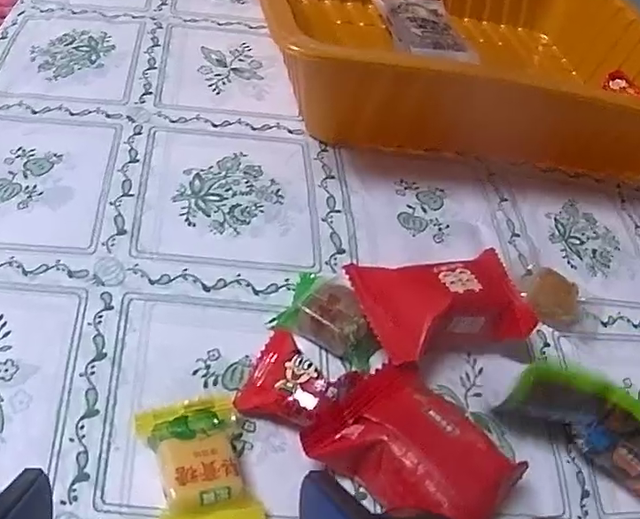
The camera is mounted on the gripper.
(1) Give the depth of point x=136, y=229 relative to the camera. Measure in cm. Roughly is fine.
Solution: 26 centimetres
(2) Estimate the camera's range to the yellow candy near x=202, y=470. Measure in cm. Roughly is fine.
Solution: 18 centimetres
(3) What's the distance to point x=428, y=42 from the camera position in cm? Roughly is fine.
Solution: 37 centimetres
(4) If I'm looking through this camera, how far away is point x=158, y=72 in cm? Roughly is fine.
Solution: 33 centimetres
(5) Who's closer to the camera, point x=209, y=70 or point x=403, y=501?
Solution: Point x=403, y=501
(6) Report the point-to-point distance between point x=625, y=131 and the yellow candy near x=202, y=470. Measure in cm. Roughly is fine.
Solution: 27 centimetres
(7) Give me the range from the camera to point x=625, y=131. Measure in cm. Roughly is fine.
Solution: 32 centimetres
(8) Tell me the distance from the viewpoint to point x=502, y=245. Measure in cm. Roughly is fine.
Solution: 29 centimetres
